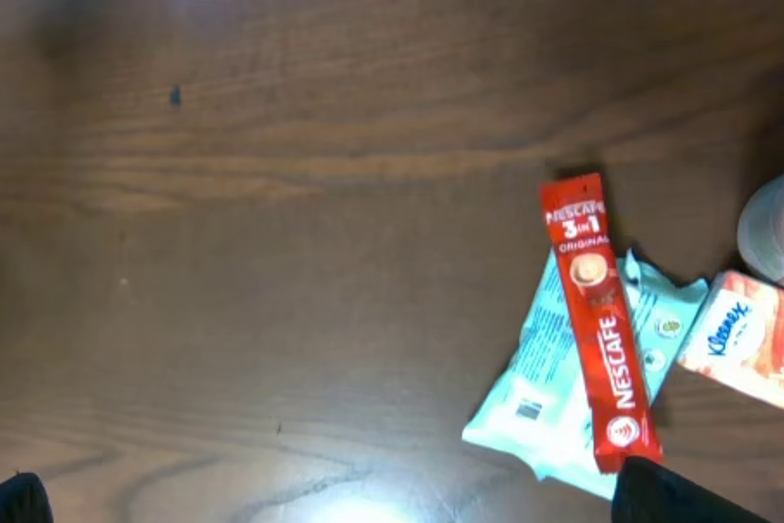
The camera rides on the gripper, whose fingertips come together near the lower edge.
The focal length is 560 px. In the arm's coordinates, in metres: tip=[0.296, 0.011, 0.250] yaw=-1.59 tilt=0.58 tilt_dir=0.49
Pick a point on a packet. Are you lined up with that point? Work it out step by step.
Packet: pixel (776, 345)
Spot straight below the gripper: (452, 396)
Gap right in the picture ≈ 0.156 m
Gap up in the picture ≈ 0.031 m
Picture right, in the arm's axes = (cos(yaw), sin(yaw)) = (cos(-1.59), sin(-1.59)) = (-0.019, -1.000)
Picture up, in the arm's axes = (-sin(yaw), cos(yaw)) = (1.000, -0.019)
Move = gap right × picture right + gap up × picture up = 0.156 × (-0.019, -1.000) + 0.031 × (1.000, -0.019) = (0.028, -0.157) m
Target = tip + move = (0.296, 0.011) + (0.028, -0.157) = (0.324, -0.146) m
Length of the move = √(0.028² + (-0.157)²) = 0.159 m
Lined up (within 0.02 m)? 0.159 ≥ 0.02, so no
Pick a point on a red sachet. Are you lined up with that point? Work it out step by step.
Red sachet: pixel (575, 215)
Spot straight below the gripper: (452, 396)
Gap right in the picture ≈ 0.069 m
Gap up in the picture ≈ 0.099 m
Picture right, in the arm's axes = (cos(yaw), sin(yaw)) = (cos(-1.59), sin(-1.59)) = (-0.019, -1.000)
Picture up, in the arm's axes = (-sin(yaw), cos(yaw)) = (1.000, -0.019)
Move = gap right × picture right + gap up × picture up = 0.069 × (-0.019, -1.000) + 0.099 × (1.000, -0.019) = (0.098, -0.071) m
Target = tip + move = (0.296, 0.011) + (0.098, -0.071) = (0.394, -0.060) m
Length of the move = √(0.098² + (-0.071)²) = 0.121 m
Lined up (within 0.02 m)? 0.121 ≥ 0.02, so no
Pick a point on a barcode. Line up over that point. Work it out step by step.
Barcode: pixel (528, 409)
Spot straight below the gripper: (452, 396)
Gap right in the picture ≈ 0.043 m
Gap up in the picture ≈ -0.004 m
Picture right, in the arm's axes = (cos(yaw), sin(yaw)) = (cos(-1.59), sin(-1.59)) = (-0.019, -1.000)
Picture up, in the arm's axes = (-sin(yaw), cos(yaw)) = (1.000, -0.019)
Move = gap right × picture right + gap up × picture up = 0.043 × (-0.019, -1.000) + (-0.004) × (1.000, -0.019) = (-0.005, -0.043) m
Target = tip + move = (0.296, 0.011) + (-0.005, -0.043) = (0.291, -0.032) m
Length of the move = √((-0.005)² + (-0.043)²) = 0.043 m
Lined up before moving (within 0.02 m)? 0.043 ≥ 0.02, so no
